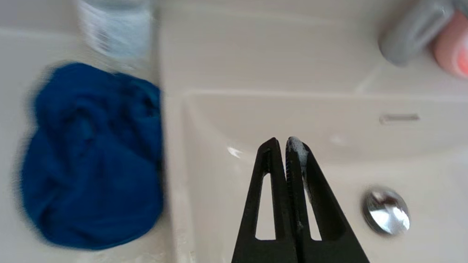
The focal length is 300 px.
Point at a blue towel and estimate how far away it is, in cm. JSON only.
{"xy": [90, 184], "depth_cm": 23.5}
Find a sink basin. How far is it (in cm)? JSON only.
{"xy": [458, 153], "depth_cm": 48.8}
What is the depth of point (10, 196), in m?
0.27
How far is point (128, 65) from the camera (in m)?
0.32
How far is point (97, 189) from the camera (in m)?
0.24
